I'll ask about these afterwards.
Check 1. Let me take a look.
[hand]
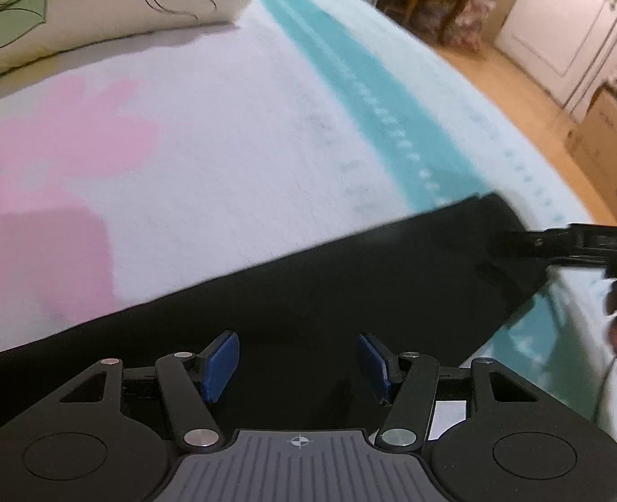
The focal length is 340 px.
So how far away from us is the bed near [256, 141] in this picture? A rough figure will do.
26 cm
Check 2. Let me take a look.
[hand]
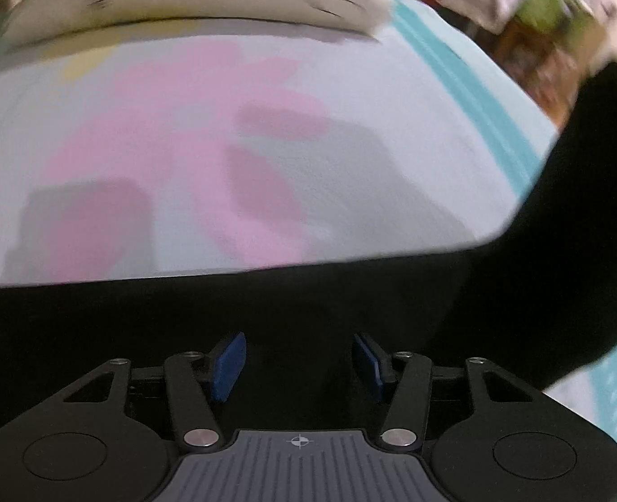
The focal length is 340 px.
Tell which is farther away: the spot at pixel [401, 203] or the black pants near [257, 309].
The spot at pixel [401, 203]
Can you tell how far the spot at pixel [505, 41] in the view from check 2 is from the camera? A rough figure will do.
119 cm
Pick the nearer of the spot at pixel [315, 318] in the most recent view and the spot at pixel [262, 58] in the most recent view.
The spot at pixel [315, 318] in the most recent view
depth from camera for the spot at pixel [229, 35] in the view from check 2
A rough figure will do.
35 cm
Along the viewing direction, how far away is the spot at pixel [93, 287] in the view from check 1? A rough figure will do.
17 cm
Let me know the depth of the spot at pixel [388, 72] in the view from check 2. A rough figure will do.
36 cm
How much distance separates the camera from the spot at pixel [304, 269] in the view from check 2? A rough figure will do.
18 cm
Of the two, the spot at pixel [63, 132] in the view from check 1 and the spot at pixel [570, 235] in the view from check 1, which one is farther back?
The spot at pixel [63, 132] in the view from check 1
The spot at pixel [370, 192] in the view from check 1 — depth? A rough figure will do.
25 cm
